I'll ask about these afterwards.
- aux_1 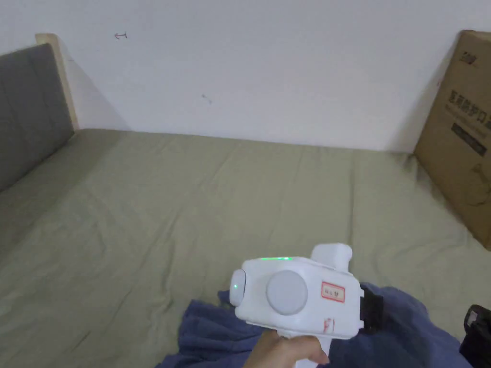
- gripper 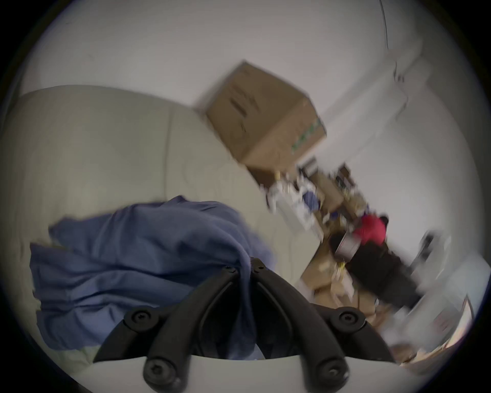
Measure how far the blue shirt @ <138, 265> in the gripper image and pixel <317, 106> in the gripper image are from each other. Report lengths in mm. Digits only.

2061

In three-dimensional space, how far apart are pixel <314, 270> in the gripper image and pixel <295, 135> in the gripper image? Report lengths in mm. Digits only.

1157

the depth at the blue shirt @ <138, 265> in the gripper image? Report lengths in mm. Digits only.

177

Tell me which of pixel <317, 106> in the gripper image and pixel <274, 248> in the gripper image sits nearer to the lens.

pixel <274, 248> in the gripper image

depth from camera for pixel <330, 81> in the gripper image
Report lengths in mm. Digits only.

1120

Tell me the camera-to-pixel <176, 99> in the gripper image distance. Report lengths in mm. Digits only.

746

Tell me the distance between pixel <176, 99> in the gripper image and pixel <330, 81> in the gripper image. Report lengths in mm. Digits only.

1605

